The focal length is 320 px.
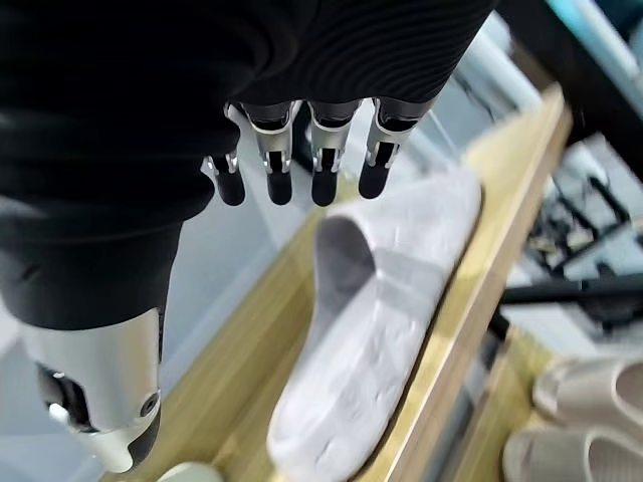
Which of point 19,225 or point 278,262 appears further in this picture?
point 278,262

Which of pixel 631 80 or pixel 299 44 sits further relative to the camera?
pixel 631 80

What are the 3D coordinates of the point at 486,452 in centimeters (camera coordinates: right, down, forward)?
(22.7, 24.5, 39.8)

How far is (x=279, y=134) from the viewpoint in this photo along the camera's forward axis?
0.139m

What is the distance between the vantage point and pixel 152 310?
0.066 meters

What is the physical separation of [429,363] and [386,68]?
140 millimetres

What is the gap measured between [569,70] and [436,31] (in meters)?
0.230

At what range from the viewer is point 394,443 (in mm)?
149

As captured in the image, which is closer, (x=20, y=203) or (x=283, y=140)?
(x=20, y=203)

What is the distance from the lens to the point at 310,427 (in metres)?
0.161

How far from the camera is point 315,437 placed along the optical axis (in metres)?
0.157

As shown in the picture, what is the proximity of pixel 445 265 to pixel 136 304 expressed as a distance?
0.568 feet

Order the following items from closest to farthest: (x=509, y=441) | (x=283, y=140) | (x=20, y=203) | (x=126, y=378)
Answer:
(x=20, y=203) < (x=126, y=378) < (x=283, y=140) < (x=509, y=441)

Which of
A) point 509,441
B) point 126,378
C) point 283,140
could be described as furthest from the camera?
point 509,441

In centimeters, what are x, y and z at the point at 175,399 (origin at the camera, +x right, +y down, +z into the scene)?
(-13.8, 15.0, 33.7)

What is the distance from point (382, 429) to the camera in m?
0.157

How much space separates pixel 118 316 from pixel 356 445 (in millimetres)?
137

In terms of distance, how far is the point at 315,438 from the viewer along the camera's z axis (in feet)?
0.515

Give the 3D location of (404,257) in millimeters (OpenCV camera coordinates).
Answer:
(57, 0, 184)

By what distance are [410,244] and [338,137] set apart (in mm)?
82

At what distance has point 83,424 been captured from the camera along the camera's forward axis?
0.229 feet

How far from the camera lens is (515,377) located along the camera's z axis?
43.9 cm

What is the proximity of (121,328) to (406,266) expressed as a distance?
0.153 metres
